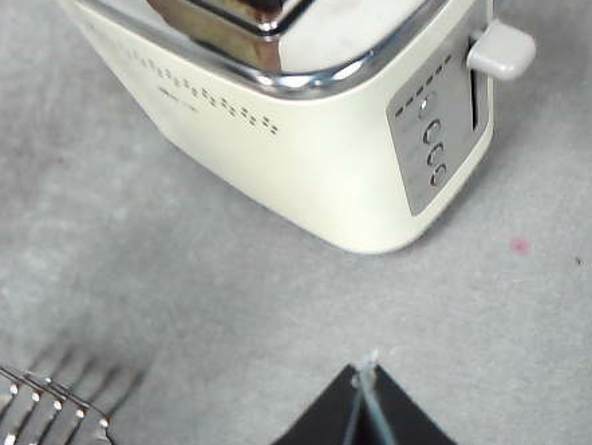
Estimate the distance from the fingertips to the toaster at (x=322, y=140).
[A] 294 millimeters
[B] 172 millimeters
B
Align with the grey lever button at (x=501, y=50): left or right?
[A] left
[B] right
B
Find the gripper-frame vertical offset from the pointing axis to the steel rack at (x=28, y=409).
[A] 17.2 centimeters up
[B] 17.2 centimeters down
B
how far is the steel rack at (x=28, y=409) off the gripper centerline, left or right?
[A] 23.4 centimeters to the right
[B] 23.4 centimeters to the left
B
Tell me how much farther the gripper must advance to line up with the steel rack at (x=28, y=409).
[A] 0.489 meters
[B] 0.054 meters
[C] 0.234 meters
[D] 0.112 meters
C
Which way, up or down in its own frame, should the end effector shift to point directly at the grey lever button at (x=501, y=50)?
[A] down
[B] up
B
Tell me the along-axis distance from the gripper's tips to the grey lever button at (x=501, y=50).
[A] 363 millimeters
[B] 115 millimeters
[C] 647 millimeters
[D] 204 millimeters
D
